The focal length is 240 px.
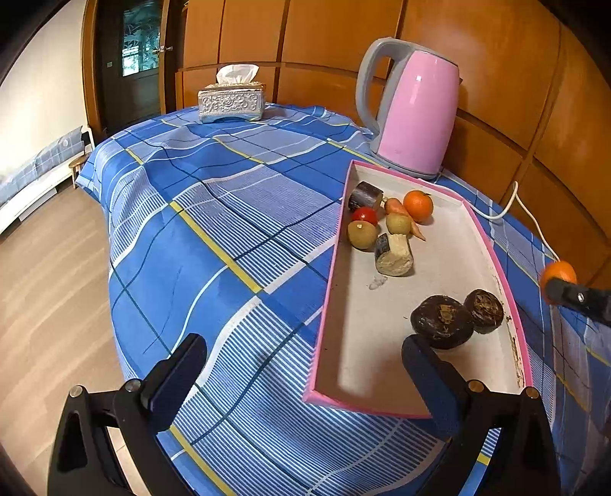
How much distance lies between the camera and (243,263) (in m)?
0.19

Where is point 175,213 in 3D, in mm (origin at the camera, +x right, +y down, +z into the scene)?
(-137, -56, 221)

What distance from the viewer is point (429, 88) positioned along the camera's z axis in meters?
0.25

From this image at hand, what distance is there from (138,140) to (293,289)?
55.2 centimetres

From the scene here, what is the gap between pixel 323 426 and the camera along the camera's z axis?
0.13 m

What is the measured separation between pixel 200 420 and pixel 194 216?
0.20 m

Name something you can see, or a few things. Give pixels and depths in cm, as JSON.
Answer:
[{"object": "pink kettle", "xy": [414, 111], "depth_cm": 28.6}, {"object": "silver tissue box", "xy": [231, 101], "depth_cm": 45.7}]

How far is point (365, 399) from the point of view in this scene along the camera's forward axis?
0.13 metres

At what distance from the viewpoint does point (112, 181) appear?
0.29 metres

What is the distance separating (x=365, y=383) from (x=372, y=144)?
0.40 m

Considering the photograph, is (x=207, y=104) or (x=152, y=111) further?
(x=152, y=111)

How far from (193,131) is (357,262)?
48.6 centimetres

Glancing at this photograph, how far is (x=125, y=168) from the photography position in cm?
30.3

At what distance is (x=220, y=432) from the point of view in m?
0.15

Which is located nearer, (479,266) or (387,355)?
(387,355)

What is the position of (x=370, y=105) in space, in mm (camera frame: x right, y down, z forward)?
(174, -417, 489)

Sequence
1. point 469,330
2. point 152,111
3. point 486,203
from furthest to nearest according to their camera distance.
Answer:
1. point 152,111
2. point 486,203
3. point 469,330

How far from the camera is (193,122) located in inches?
19.19
